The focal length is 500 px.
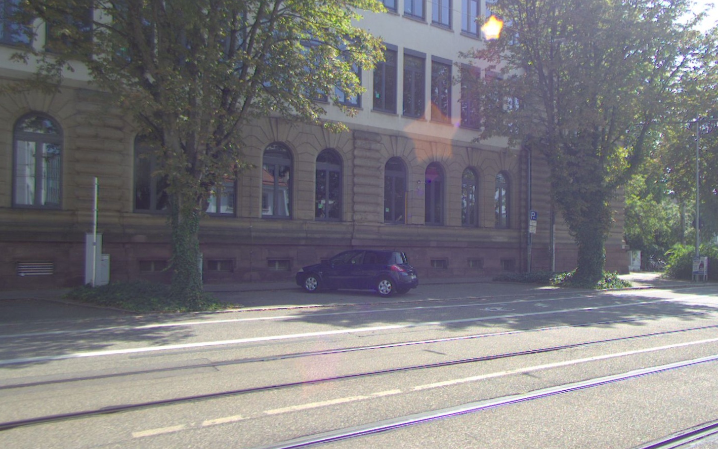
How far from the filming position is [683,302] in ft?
43.0

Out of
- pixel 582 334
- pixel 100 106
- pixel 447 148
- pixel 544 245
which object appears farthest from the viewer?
pixel 544 245

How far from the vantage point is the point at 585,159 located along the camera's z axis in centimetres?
1971

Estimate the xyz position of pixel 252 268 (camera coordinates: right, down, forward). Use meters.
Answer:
(-3.98, 1.61, 19.25)

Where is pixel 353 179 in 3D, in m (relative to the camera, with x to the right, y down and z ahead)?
(-0.17, -1.84, 21.54)

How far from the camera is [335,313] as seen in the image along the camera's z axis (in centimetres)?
1082

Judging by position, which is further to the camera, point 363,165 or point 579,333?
point 363,165

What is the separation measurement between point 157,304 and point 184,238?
1741mm

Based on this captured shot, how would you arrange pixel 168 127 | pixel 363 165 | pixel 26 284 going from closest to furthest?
pixel 168 127, pixel 26 284, pixel 363 165

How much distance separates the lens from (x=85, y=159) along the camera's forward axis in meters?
16.9

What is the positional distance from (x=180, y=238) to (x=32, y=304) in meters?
3.49

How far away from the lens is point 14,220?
16.1 meters

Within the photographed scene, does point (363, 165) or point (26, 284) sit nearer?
point (26, 284)

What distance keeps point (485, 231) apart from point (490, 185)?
90.1 inches

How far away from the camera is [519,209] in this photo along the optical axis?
86.1 ft

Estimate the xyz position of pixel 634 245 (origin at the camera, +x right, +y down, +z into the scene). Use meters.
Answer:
(20.57, 1.46, 35.65)

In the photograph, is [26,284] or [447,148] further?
[447,148]

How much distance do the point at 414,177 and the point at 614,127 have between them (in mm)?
8731

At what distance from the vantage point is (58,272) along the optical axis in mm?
16430

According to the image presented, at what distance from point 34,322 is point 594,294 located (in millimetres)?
14819

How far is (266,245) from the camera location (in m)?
19.6

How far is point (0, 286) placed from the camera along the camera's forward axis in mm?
15225

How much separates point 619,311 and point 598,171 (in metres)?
10.3
